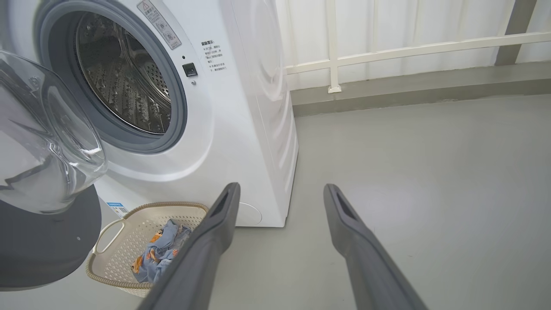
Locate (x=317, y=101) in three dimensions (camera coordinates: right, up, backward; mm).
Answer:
(215, 256, -1094)

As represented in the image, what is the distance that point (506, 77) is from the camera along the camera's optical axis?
0.901 m

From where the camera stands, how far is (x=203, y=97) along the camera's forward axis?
40.3 centimetres

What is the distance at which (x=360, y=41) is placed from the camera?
1059mm

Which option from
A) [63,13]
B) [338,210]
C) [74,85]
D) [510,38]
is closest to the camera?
[338,210]

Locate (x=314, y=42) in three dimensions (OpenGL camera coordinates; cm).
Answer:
(20.4, 55.4, -108.9)

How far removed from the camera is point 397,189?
0.628m

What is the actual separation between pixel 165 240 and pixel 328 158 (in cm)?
59.5

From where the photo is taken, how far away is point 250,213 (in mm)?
564

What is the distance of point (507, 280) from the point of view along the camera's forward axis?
38.6cm

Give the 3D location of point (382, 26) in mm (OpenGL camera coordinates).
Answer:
(510, 594, -1004)

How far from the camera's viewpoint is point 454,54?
3.472 feet

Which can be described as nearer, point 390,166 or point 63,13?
point 63,13

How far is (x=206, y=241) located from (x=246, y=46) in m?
0.377

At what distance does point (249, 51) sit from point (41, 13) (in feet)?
1.226

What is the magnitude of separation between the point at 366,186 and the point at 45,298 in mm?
1002

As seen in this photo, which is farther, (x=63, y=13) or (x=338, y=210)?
(x=63, y=13)

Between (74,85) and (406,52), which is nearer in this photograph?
(74,85)

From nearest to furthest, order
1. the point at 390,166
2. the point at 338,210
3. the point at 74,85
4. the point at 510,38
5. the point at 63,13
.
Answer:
1. the point at 338,210
2. the point at 63,13
3. the point at 74,85
4. the point at 390,166
5. the point at 510,38

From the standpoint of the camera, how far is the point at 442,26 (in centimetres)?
94.1

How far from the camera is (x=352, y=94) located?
1089 mm

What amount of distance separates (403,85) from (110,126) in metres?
1.202
